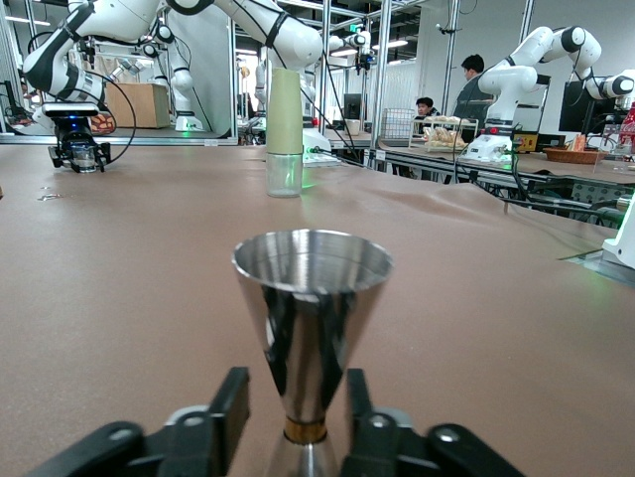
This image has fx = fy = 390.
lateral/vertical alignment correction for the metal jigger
Right by 0 inches, up by 2 inches
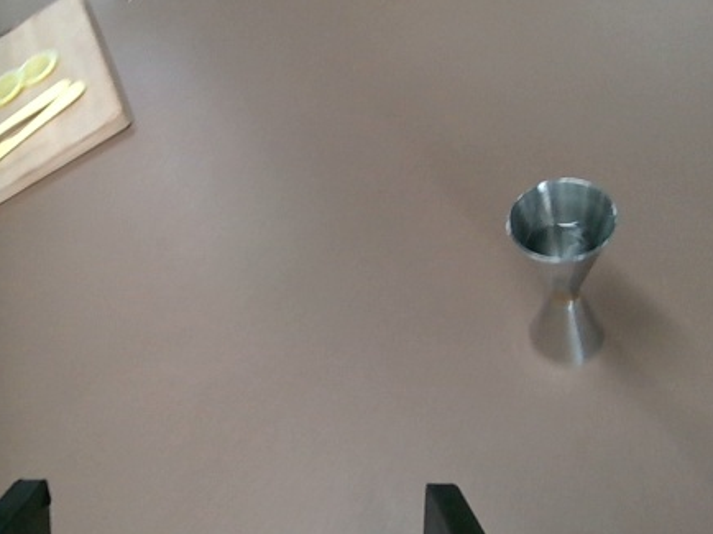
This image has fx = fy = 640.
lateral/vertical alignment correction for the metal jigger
Right by 6 inches, up by 3 inches
